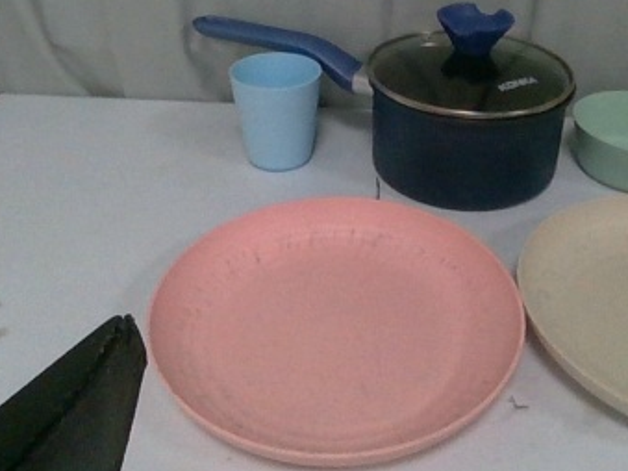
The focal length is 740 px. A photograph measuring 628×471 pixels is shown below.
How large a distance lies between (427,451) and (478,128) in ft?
0.791

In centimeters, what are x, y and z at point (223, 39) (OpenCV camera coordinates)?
(-8.3, -17.9, 67.0)

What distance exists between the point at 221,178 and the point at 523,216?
0.829 ft

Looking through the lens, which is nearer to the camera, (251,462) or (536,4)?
(251,462)

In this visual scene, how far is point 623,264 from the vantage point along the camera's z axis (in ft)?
1.685

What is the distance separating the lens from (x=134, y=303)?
510 mm

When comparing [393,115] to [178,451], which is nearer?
[178,451]

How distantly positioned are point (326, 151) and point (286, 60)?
89mm

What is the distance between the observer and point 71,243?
1.857 ft

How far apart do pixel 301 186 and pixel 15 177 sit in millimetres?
242

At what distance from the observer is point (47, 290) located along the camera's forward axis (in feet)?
1.717

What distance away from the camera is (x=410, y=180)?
0.593 metres

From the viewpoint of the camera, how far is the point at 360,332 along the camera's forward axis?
475 millimetres

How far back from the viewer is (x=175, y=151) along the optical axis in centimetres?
67.2

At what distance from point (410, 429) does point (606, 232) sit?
0.228 m

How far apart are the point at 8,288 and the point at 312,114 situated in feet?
0.881

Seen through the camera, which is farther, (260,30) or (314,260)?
(260,30)

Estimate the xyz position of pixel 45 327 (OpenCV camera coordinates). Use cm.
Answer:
(-17.2, 5.8, 49.4)

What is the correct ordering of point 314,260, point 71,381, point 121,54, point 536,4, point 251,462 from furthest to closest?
point 121,54 > point 536,4 > point 314,260 > point 251,462 > point 71,381

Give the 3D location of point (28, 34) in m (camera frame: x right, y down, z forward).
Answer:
(-0.271, -0.192, 0.705)

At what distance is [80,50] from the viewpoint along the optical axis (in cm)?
71.8

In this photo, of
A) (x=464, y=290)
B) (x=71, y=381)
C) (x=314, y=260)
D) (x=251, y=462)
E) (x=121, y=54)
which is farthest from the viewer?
(x=121, y=54)

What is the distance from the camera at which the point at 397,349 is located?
461mm
